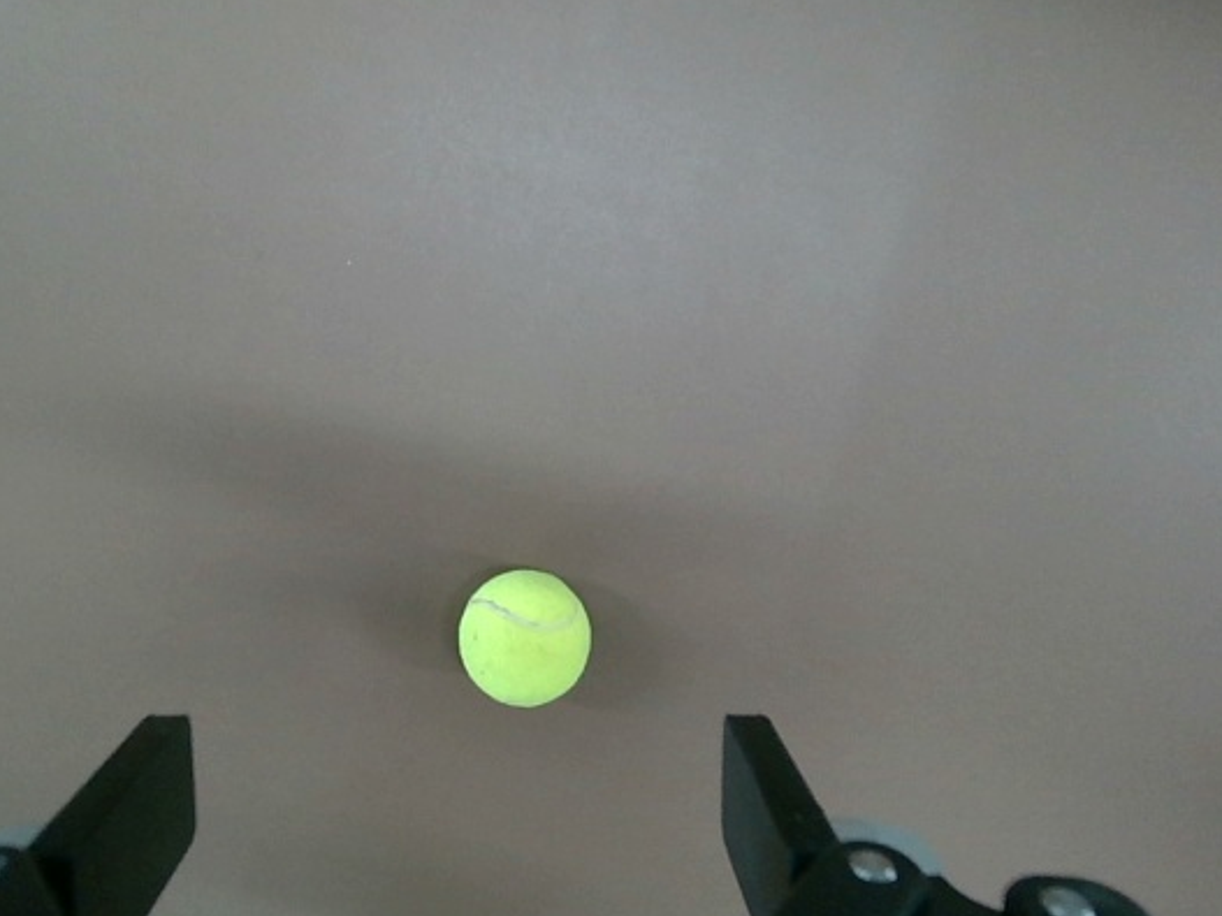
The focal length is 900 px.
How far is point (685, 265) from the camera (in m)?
0.472
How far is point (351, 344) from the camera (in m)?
0.480
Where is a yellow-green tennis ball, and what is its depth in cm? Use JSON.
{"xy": [522, 629], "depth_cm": 47.0}
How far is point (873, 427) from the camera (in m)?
0.483
